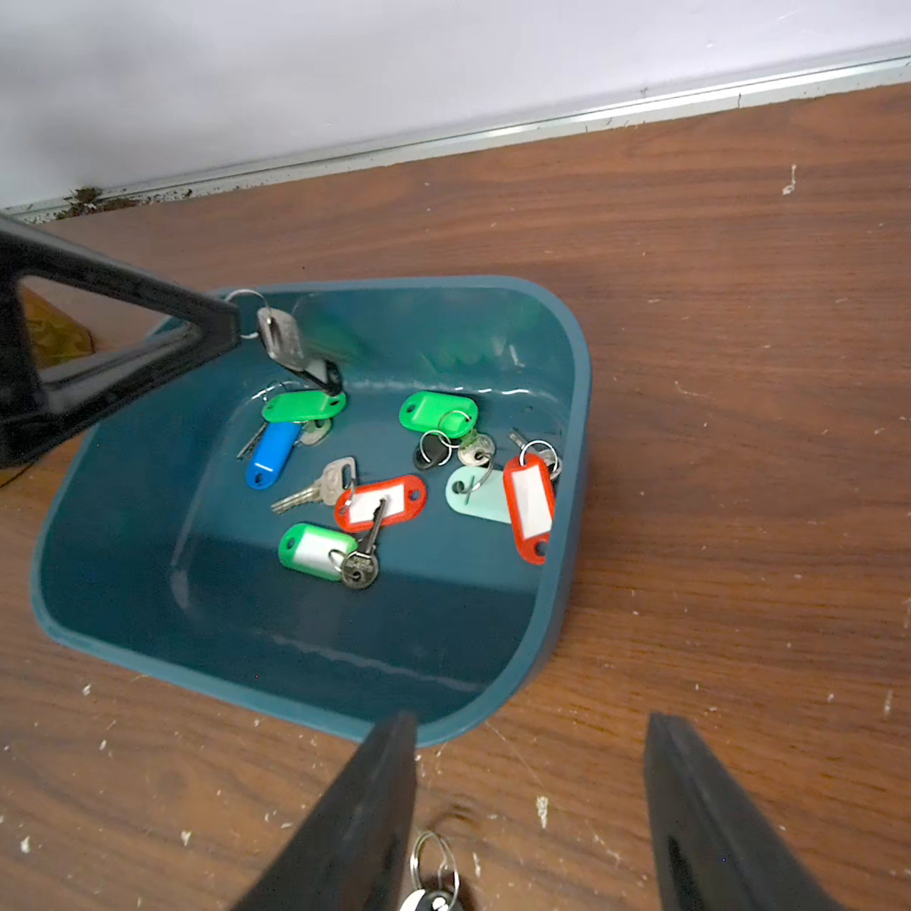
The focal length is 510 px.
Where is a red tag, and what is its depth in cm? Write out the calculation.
Location: (401, 491)
Opposite edges: (334, 515), (425, 494)
Apparent span = sqrt((425 - 334)^2 + (515 - 494)^2) = 93 px
Actual span ≈ 4.9 cm
Depth = focal length * actual span / apparent span = 510 * 4.9 / 93 = 26.9 cm
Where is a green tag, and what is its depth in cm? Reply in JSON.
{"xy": [447, 412], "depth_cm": 26.4}
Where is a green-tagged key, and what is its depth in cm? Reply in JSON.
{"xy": [315, 548], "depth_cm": 26.1}
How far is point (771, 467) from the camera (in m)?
0.22
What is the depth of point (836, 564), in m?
0.20
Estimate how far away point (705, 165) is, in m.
0.30
